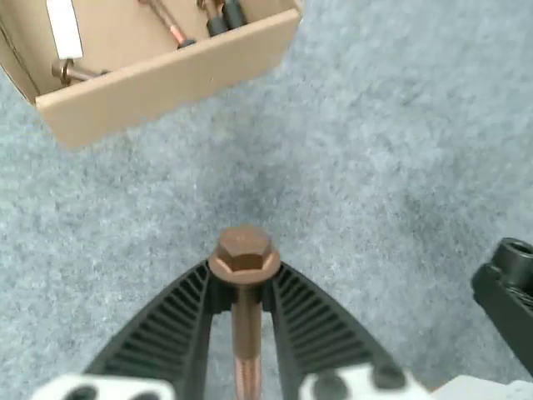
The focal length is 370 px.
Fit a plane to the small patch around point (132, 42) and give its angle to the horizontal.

0 deg

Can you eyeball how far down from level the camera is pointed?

70 deg

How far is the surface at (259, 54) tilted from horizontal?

89 deg

